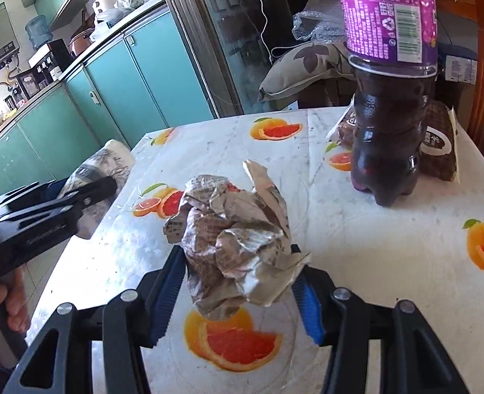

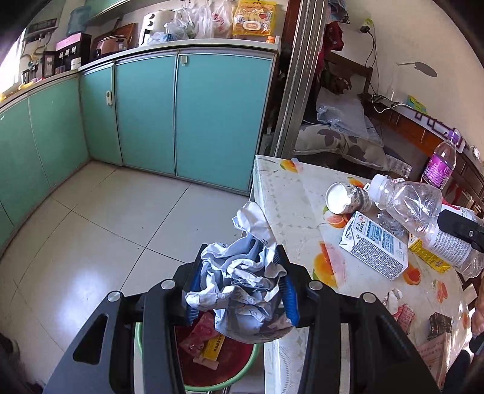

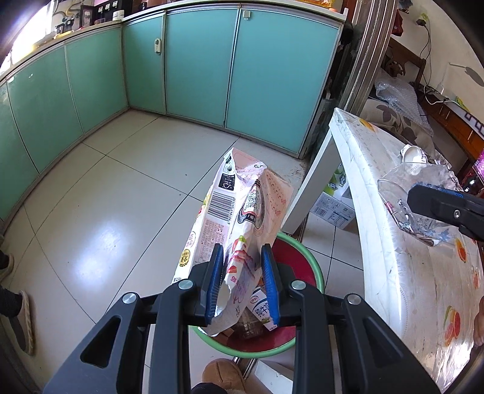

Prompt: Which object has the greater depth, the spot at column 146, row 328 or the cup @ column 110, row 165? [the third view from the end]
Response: the cup @ column 110, row 165

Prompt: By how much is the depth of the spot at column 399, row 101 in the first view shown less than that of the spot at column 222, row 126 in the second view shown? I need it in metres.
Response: 0.670 metres

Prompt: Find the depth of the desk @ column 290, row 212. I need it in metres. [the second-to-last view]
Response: 0.273 metres

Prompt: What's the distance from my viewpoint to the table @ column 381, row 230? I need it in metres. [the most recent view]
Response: 0.150 metres

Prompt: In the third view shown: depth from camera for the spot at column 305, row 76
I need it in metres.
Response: 0.601 metres

